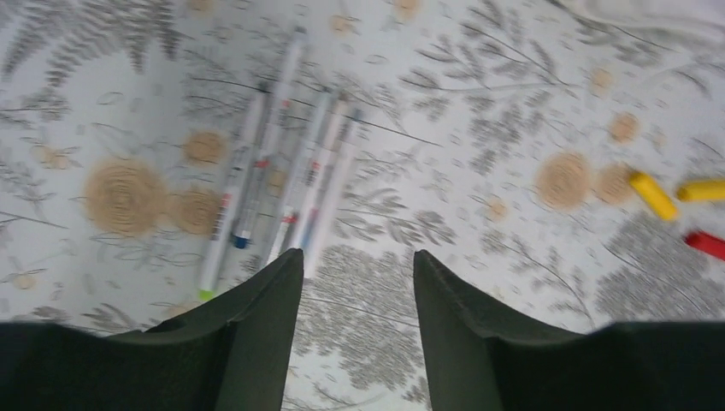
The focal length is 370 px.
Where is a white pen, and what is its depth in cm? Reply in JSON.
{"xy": [283, 89], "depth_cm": 20.5}
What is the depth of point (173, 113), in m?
0.21
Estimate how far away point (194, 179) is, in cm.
21.8
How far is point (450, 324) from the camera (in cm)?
8.3
